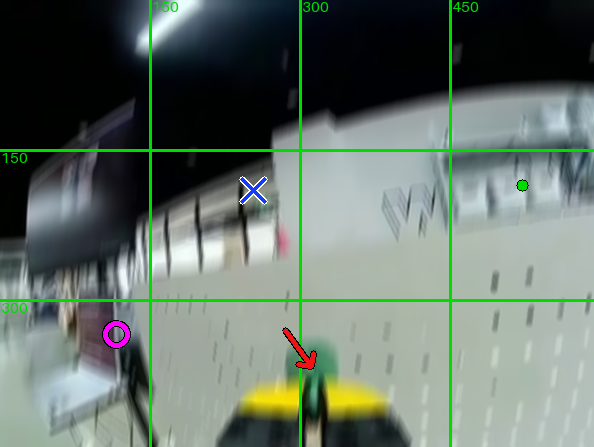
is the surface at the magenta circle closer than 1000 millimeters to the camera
Yes
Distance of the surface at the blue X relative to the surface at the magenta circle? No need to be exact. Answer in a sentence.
The distance separating the surface at the magenta circle and the surface at the blue X is roughly 3450 millimeters.
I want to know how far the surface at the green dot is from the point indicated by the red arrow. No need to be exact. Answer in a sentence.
distance from the surface at the green dot to the point indicated by the red arrow is roughly 2132 millimeters
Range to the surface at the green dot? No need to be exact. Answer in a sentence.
The surface at the green dot lies at roughly 1453 millimeters from the camera.
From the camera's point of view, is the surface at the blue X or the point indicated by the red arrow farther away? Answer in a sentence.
Between the surface at the blue X and the point indicated by the red arrow, the one that lies farther from the camera is the surface at the blue X.
